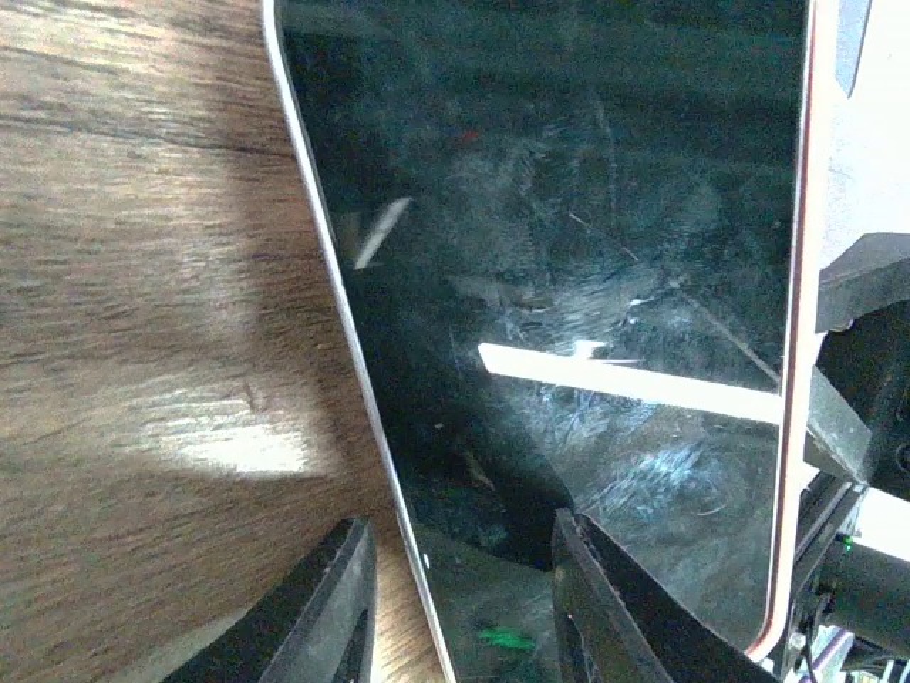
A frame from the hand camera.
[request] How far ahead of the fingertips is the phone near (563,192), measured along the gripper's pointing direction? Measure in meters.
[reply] 0.011 meters
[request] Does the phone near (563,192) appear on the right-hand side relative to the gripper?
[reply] Yes
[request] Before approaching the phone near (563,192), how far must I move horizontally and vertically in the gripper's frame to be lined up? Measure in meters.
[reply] 0.014 meters to the right, 0.058 meters up
